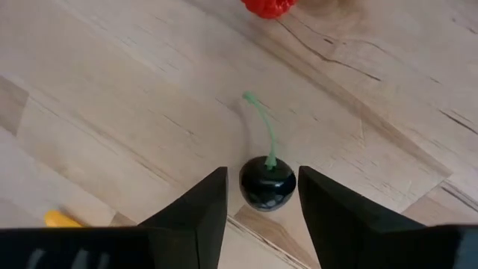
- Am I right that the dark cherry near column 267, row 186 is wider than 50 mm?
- No
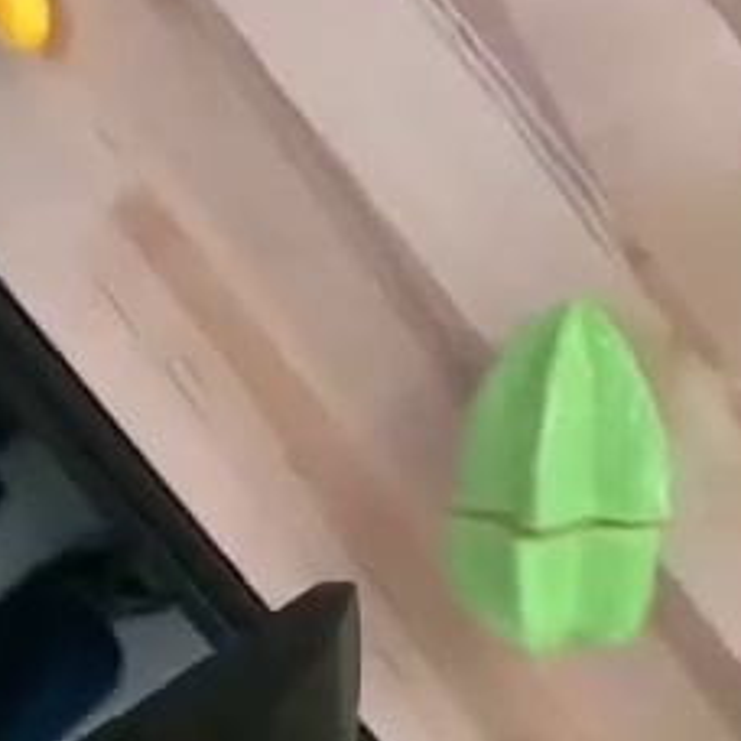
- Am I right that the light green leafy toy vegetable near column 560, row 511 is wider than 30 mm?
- Yes
